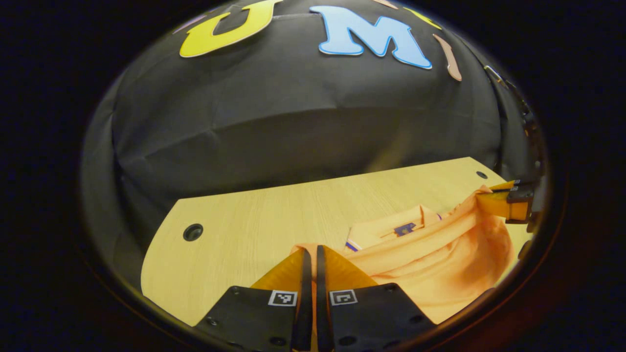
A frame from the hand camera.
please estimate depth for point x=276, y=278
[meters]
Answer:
~0.084 meters
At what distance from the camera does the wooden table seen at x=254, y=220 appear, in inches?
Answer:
~10.6 inches
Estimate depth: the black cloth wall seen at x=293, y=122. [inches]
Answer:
~12.2 inches
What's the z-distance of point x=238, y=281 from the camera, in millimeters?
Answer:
~155 millimeters
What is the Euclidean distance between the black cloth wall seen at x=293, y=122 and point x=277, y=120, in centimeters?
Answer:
~3.6 centimeters
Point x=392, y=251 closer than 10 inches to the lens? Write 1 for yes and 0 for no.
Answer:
1
